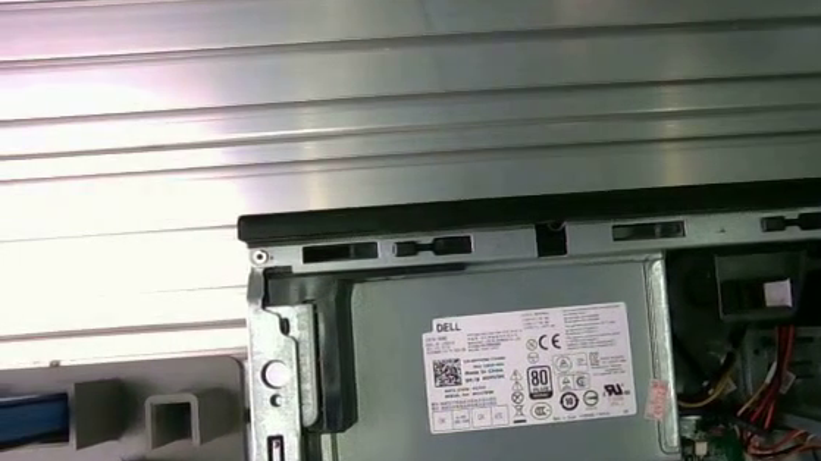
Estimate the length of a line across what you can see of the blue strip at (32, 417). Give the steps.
Actual size ≈ 2.4 cm
Edges: (31, 397), (35, 442)
Size in pixels = √((35 − 31)² + (442 − 397)²) = 45 px
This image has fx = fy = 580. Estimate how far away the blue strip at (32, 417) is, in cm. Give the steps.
Distance = focal length × actual size / size in pixels = 580 × 2.4 / 45 = 30.9 cm
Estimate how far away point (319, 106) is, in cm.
37.9
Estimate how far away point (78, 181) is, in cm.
37.3
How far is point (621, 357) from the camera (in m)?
0.218
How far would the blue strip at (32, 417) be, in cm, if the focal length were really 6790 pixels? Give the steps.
Distance = focal length × actual size / size in pixels = 6790 × 2.4 / 45 = 362.1 cm
